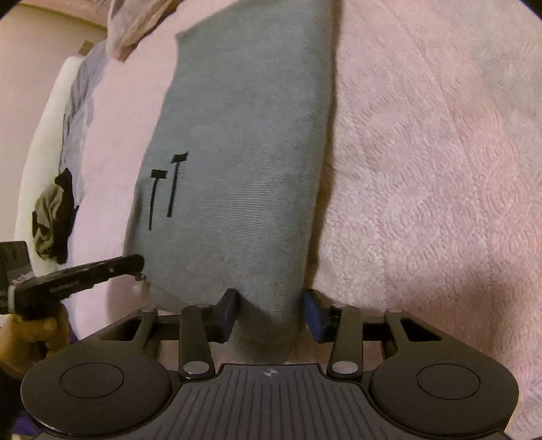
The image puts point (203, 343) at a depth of 6.8cm.
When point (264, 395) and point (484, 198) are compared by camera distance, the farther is point (484, 198).
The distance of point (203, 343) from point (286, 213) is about 8.1cm.
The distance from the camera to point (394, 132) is 12.9cm.
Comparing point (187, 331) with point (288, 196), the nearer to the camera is point (187, 331).
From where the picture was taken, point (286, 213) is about 13.0cm away.
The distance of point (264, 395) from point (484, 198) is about 13.7cm.
